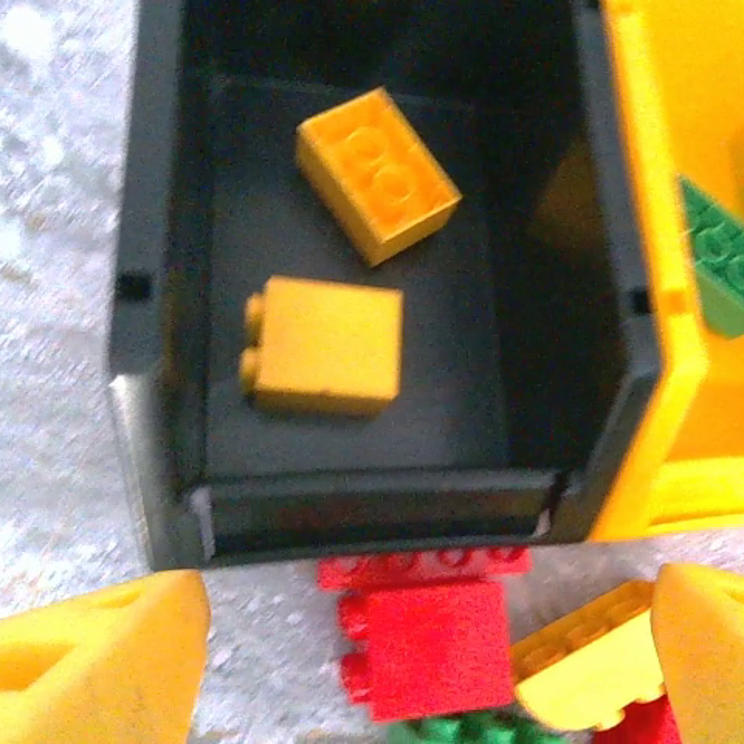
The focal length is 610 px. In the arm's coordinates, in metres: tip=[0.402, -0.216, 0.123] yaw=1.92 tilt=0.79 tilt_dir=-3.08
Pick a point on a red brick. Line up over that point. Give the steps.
Red brick: at (427, 645)
Going straight down, the gripper lands at: (345, 585)
Offset right in the image ≈ 0.020 m
Offset up in the image ≈ -0.014 m
Image right, in the arm's axes = (cos(yaw), sin(yaw)) = (cos(1.92), sin(1.92)) = (-0.342, 0.940)
Image up, in the arm's axes = (-sin(yaw), cos(yaw)) = (-0.940, -0.342)
Move = offset right * image right + offset up * image up = 0.020 * (-0.342, 0.940) + (-0.014) * (-0.940, -0.342) = (0.006, 0.024) m
New position = tip + move = (0.402, -0.216) + (0.006, 0.024) = (0.408, -0.192) m
Distance to move = sqrt(0.006^2 + 0.024^2) = 0.025 m
Lined up before the move (within 0.02 m)? 0.025 >= 0.02, so no
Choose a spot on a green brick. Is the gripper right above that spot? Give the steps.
Green brick: at (729, 254)
Going straight down, the gripper lands at: (345, 585)
Offset right in the image ≈ 0.144 m
Offset up in the image ≈ 0.122 m
Image right, in the arm's axes = (cos(yaw), sin(yaw)) = (cos(1.92), sin(1.92)) = (-0.342, 0.940)
Image up, in the arm's axes = (-sin(yaw), cos(yaw)) = (-0.940, -0.342)
Move = offset right * image right + offset up * image up = 0.144 * (-0.342, 0.940) + 0.122 * (-0.940, -0.342) = (-0.164, 0.094) m
New position = tip + move = (0.402, -0.216) + (-0.164, 0.094) = (0.238, -0.122) m
Distance to move = sqrt((-0.164)^2 + 0.094^2) = 0.189 m
Lined up (within 0.02 m)? 0.189 >= 0.02, so no
